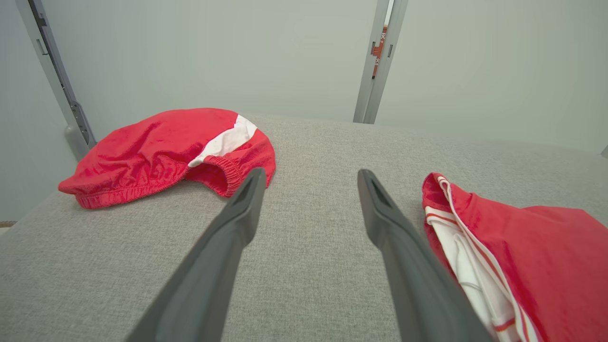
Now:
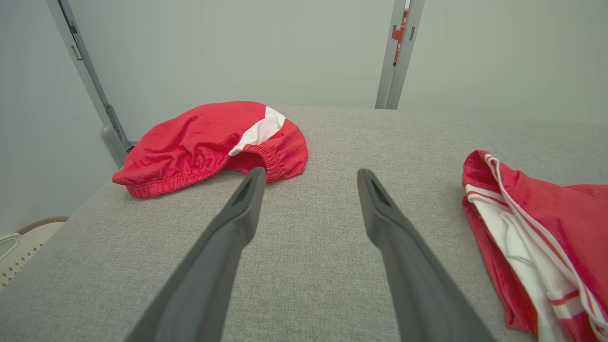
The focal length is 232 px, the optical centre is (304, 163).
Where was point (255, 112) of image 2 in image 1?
[224, 120]
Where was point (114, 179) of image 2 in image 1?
[60, 188]
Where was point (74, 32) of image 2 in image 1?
[42, 25]
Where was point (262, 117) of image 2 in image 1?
[231, 126]
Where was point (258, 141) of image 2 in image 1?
[222, 153]
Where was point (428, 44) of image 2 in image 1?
[405, 62]
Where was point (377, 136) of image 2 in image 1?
[348, 151]
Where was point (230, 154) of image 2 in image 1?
[189, 165]
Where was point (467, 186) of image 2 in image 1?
[427, 208]
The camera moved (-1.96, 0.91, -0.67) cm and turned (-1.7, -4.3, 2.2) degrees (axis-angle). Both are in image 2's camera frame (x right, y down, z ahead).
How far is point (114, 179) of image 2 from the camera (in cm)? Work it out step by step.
In image 1: (60, 188)
Lens distortion: too large to triangulate
Depth ≈ 23.8 cm
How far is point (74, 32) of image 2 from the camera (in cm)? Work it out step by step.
In image 1: (42, 25)
Lens distortion: too large to triangulate
Depth ≈ 69.3 cm
